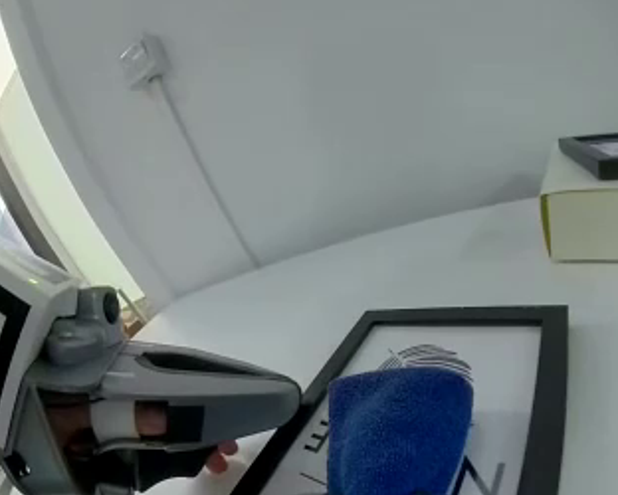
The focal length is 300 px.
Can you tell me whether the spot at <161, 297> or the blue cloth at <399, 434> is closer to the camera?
The blue cloth at <399, 434> is the nearer one.

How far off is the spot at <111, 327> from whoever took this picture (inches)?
Maybe 6.1 in.

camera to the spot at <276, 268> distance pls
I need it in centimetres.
About 57.4 cm.

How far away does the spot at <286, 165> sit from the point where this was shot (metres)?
Somewhere near 0.596 m.

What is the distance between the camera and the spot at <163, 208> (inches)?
I'd estimate 28.1 in.

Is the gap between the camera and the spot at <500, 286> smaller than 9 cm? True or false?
false

